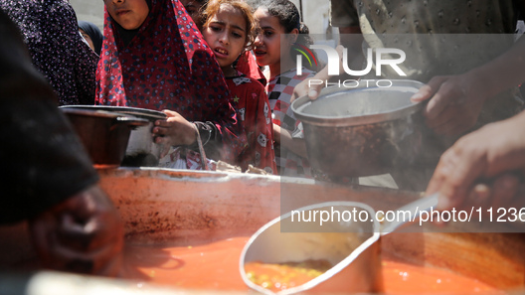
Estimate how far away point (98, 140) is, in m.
1.147
